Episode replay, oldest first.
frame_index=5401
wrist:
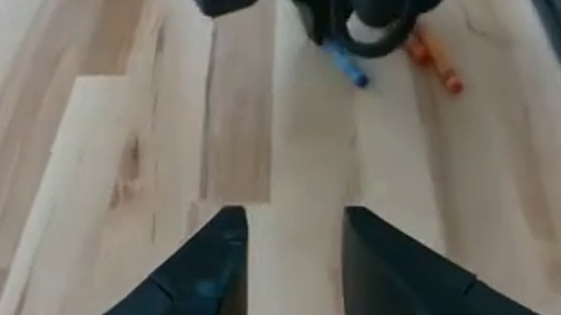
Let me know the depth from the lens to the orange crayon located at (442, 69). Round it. Approximately 15 inches.
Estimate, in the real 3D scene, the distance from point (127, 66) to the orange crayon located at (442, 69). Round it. Roughly 8 inches.
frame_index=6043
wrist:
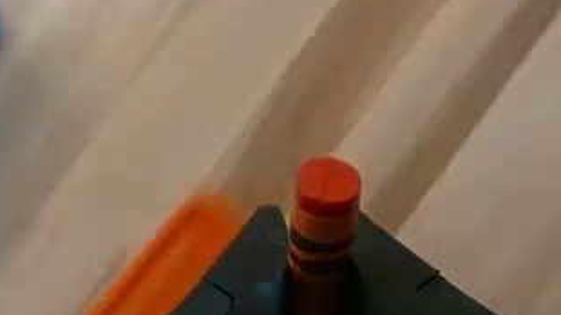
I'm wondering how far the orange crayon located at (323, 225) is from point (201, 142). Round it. approx 9 inches
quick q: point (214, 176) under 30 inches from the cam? Yes
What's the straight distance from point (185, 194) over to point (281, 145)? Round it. About 2 inches.
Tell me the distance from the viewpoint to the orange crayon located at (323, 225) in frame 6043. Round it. The camera is 3 inches from the orange crayon located at (323, 225) in frame 6043.
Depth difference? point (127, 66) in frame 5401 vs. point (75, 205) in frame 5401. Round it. By about 3 inches.
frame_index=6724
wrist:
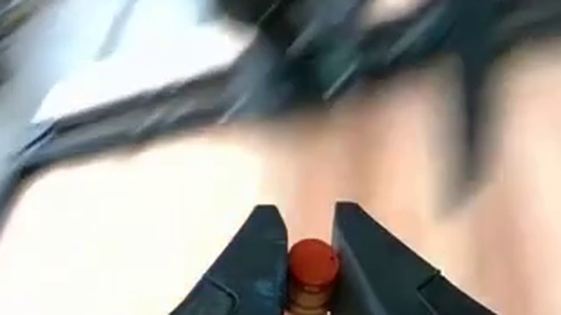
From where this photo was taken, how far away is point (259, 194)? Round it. It's 20 inches away.
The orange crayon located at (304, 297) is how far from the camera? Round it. Its depth is about 4 inches.
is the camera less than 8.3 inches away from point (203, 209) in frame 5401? No
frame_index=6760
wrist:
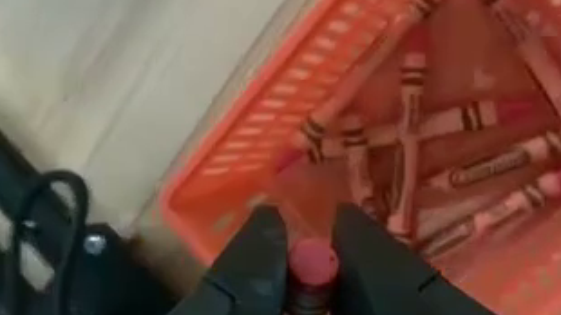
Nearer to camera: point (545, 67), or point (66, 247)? Pretty sure it's point (545, 67).
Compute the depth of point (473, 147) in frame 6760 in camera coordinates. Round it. The camera is 9 inches from point (473, 147) in frame 6760.
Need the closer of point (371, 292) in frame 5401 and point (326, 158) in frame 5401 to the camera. Closer: point (371, 292) in frame 5401
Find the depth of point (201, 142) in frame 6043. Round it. Its depth is about 11 inches.
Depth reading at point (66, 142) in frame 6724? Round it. Looks like 27 inches.
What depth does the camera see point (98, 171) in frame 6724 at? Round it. Maybe 25 inches.
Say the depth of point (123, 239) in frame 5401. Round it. Looks like 12 inches.
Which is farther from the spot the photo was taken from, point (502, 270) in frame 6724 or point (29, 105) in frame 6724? Probably point (29, 105) in frame 6724.
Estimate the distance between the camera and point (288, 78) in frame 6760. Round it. 8 inches, roughly.
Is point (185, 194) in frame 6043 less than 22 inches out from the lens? Yes
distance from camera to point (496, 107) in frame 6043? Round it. Depth: 10 inches.
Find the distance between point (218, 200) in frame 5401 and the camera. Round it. It's roughly 13 inches from the lens.
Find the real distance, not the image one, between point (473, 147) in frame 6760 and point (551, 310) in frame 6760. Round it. I get 3 inches.
